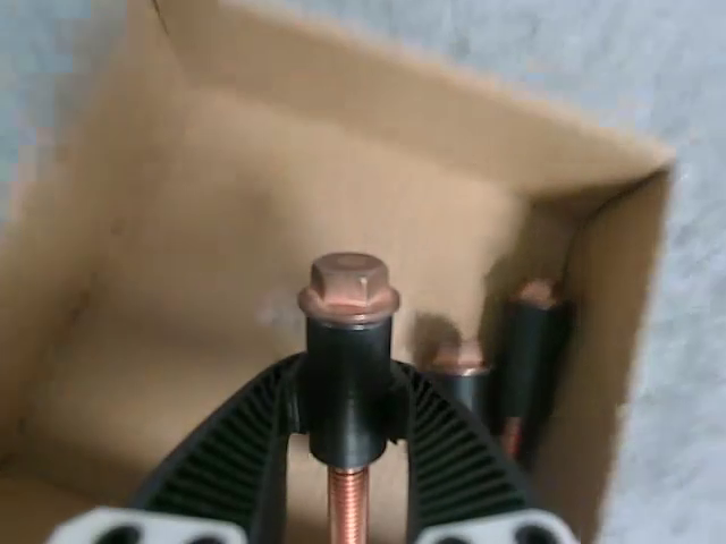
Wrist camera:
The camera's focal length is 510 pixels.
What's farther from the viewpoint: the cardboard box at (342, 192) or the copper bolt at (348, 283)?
cardboard box
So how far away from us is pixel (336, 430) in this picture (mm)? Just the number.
114
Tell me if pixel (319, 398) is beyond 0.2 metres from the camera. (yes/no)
no
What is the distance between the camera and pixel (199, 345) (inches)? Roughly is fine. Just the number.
7
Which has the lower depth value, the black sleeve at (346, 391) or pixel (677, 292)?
black sleeve at (346, 391)
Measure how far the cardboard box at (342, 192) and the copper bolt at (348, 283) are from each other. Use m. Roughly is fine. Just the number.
0.09
